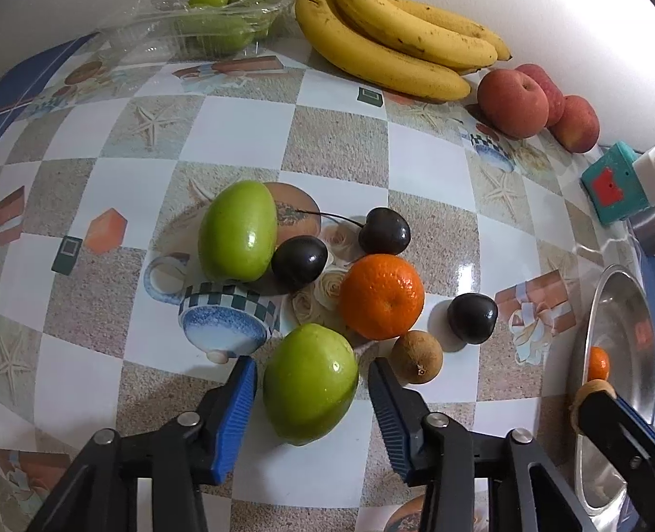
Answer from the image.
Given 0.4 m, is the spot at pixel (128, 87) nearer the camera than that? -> Yep.
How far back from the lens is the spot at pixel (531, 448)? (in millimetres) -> 56 mm.
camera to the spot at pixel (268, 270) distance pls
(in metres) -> 0.151 m.
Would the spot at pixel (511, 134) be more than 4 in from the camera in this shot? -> Yep.
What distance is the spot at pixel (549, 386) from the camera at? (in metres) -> 0.159 m.
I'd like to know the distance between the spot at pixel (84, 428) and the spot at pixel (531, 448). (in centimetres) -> 20.0 cm.
